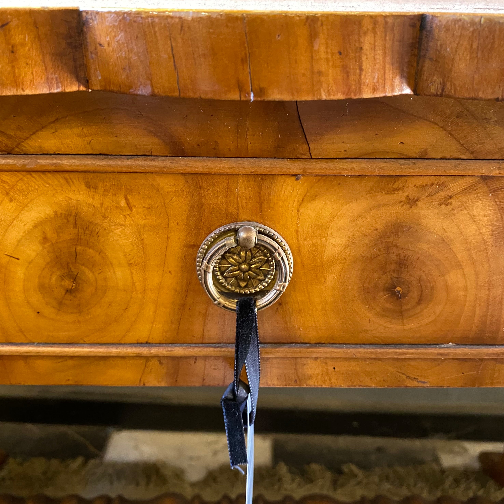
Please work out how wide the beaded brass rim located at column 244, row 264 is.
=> 5.0 cm
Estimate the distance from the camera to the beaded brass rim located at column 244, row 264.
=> 34.6 cm
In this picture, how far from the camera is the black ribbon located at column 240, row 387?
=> 34.7 cm
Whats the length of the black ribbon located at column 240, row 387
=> 8.7 cm
